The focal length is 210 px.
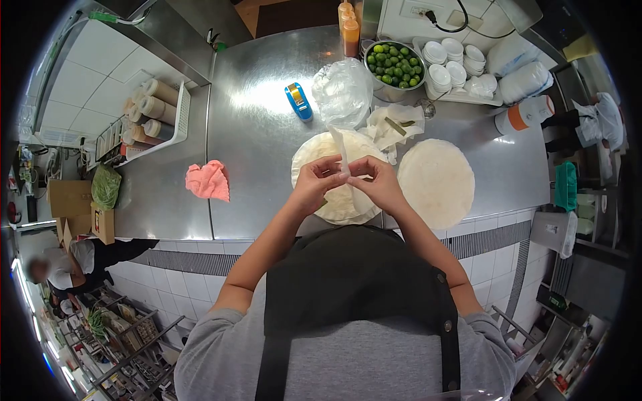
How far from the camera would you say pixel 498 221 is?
1.35 metres

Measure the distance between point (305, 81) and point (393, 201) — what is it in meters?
0.48

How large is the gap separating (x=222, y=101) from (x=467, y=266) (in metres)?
2.08

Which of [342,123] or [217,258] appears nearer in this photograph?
[342,123]

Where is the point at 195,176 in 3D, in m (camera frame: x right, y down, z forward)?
(-0.414, -0.081, 0.581)

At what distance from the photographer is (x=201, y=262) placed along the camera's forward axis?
5.254ft

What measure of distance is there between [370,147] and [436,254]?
34.5 centimetres

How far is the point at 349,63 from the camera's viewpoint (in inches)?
19.53

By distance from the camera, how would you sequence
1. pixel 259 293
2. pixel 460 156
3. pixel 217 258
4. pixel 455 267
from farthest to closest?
pixel 217 258 > pixel 460 156 > pixel 455 267 > pixel 259 293

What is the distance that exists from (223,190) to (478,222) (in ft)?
5.88

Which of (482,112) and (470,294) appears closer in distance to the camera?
(470,294)

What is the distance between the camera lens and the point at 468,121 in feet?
1.73

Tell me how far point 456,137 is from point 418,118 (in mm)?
148

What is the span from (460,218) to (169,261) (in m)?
2.39

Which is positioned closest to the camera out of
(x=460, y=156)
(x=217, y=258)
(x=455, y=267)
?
(x=455, y=267)

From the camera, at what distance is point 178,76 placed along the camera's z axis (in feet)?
1.58

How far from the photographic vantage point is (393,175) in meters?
0.38

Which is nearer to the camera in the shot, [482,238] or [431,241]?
[431,241]

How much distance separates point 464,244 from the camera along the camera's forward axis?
160.0 cm

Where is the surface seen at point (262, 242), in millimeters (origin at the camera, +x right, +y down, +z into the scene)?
(-117, 81, 389)

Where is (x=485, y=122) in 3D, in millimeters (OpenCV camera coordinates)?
(590, -283, 524)

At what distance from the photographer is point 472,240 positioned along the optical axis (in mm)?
1623

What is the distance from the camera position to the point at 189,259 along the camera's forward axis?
64.09 inches
